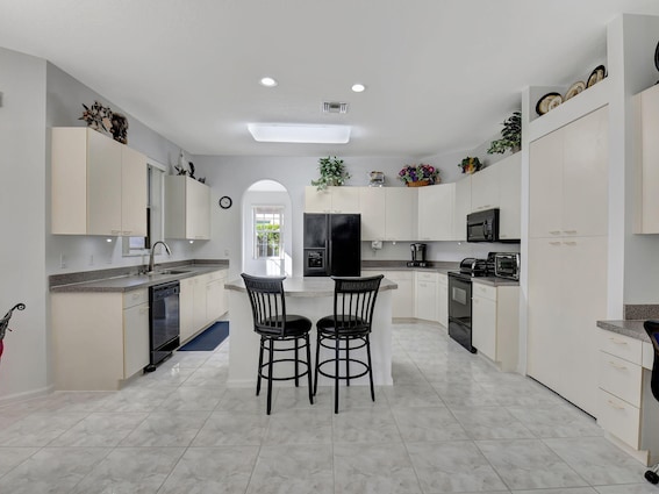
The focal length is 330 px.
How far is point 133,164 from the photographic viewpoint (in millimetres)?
3410

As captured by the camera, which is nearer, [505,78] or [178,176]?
[505,78]

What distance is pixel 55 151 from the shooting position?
2813 mm

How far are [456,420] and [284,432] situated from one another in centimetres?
121

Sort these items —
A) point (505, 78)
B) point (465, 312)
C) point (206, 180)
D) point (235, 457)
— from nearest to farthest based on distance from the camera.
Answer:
point (235, 457) < point (505, 78) < point (465, 312) < point (206, 180)

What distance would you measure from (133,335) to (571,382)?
12.0 feet

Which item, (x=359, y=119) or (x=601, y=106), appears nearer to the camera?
(x=601, y=106)

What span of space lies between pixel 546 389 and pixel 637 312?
1.09 m

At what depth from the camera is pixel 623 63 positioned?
203 centimetres

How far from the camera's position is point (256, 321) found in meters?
2.59

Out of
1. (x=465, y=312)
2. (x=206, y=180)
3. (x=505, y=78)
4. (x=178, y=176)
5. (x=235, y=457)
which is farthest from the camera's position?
(x=206, y=180)

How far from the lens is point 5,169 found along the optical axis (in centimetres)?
266

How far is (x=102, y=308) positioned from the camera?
2.87 m

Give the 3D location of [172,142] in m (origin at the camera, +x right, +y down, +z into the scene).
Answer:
(-2.28, -1.53, 4.94)

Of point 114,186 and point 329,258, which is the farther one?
point 329,258

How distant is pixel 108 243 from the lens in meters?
3.57

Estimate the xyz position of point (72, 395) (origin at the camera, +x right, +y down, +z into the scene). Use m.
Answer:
(-2.10, 1.22, 2.82)

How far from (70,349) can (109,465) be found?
4.47 ft

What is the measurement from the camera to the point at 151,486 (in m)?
1.76

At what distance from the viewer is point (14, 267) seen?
105 inches

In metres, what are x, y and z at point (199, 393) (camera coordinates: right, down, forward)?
(-1.08, 1.23, 2.83)

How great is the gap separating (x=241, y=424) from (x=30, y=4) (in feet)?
9.81

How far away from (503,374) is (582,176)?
193cm
